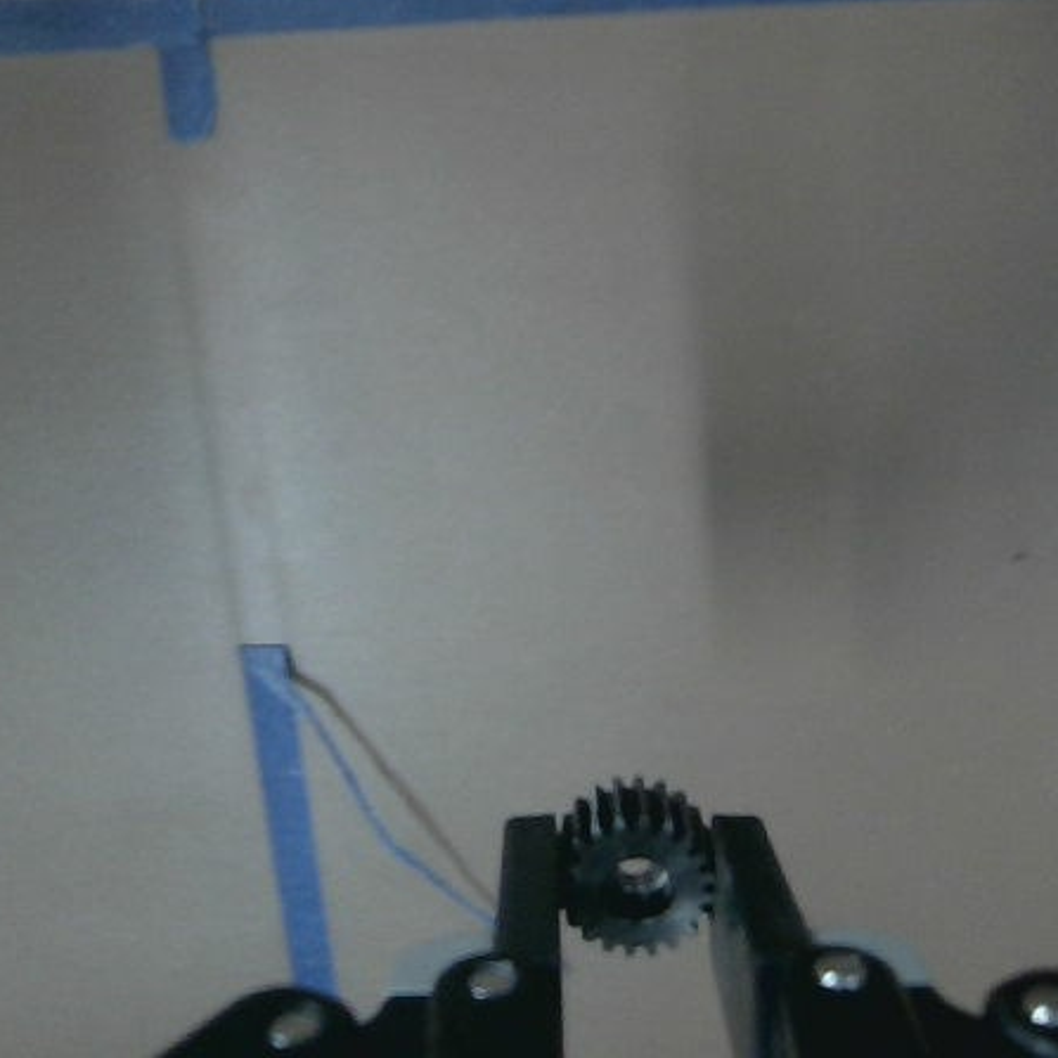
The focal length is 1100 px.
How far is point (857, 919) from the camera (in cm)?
24.5
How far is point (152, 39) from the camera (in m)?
0.20
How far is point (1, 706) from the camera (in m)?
0.24
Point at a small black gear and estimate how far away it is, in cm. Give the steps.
Position in the image: (637, 862)
Edges: (635, 779), (641, 947)
Apparent size = √((641 − 635)² + (947 − 779)²) = 168 px
Real size ≈ 2.3 cm
Distance = focal length × real size / apparent size = 1100 × 2.3 / 168 = 15.1 cm
